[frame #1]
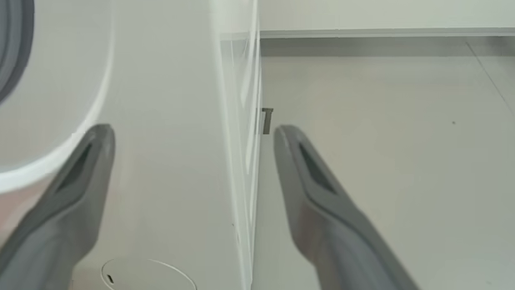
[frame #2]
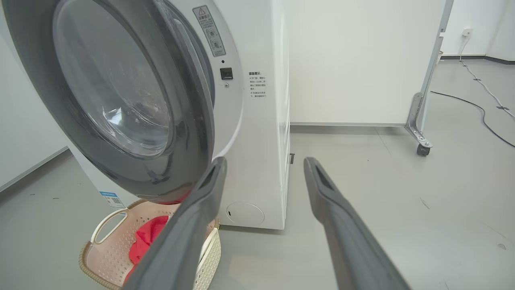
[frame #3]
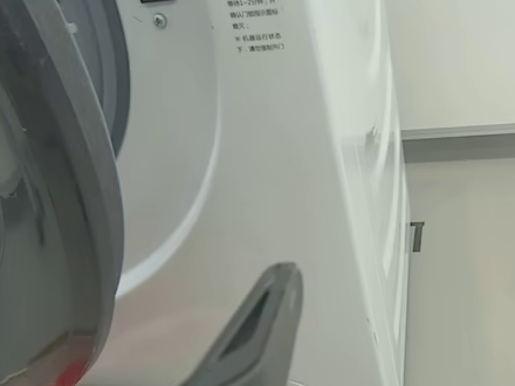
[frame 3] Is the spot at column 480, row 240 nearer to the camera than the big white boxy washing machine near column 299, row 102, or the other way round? The big white boxy washing machine near column 299, row 102.
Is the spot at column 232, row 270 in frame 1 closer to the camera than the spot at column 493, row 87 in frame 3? Yep.
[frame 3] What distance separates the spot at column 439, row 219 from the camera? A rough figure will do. 0.89 meters.
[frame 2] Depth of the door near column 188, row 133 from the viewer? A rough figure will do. 0.27 meters.
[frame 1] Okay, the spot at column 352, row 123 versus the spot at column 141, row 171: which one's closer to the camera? The spot at column 141, row 171.
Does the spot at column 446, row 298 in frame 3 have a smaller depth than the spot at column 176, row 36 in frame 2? Nope.
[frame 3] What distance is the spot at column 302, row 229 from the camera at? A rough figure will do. 0.41 meters.
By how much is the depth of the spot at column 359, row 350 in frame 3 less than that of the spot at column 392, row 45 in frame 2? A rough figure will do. 0.30 meters.
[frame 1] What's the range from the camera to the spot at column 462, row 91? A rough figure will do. 0.87 meters.
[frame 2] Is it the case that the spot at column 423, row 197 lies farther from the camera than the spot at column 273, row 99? Yep.
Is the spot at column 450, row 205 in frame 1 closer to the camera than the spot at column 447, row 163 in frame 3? Yep.
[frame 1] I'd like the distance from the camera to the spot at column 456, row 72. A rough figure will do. 0.93 meters.
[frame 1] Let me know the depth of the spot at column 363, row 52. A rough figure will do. 0.99 meters.
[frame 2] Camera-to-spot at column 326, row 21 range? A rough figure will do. 0.77 meters.
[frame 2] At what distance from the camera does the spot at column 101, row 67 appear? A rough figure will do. 0.43 meters.
